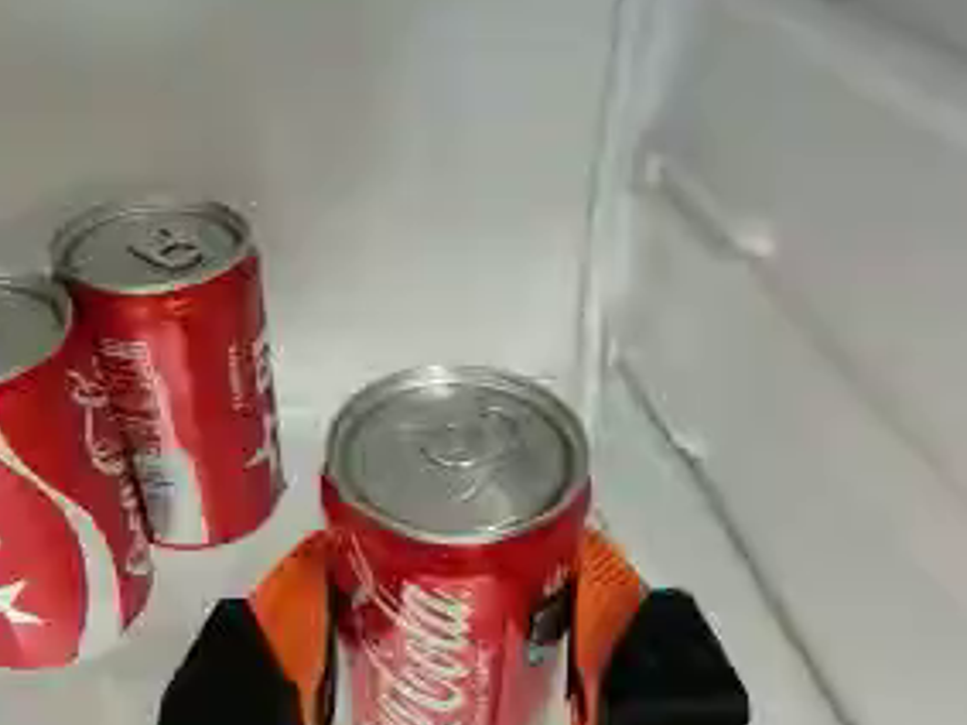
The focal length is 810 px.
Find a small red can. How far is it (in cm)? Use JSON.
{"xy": [158, 271], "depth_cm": 22.0}
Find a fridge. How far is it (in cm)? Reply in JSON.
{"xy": [941, 94], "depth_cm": 18.2}
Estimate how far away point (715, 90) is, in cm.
27.1
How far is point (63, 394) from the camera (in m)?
0.195
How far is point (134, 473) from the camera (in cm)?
24.9
